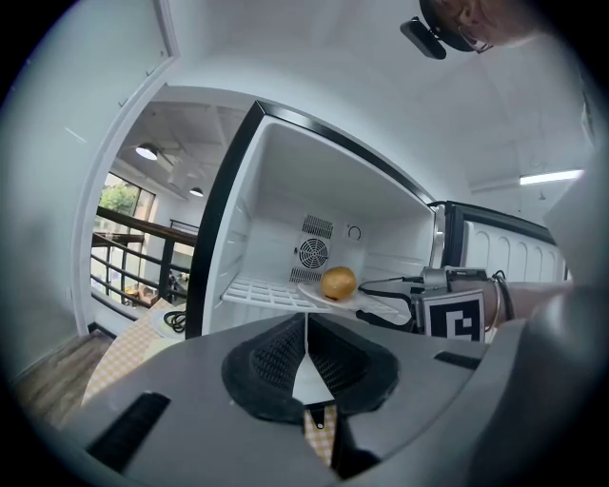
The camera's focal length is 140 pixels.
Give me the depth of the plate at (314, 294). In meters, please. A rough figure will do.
0.27 m.
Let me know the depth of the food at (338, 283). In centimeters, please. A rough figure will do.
26 cm.
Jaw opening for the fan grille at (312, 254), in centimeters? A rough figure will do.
8 cm.
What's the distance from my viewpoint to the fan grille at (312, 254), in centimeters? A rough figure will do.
39 cm.
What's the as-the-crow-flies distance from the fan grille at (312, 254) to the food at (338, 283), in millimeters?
144 mm.
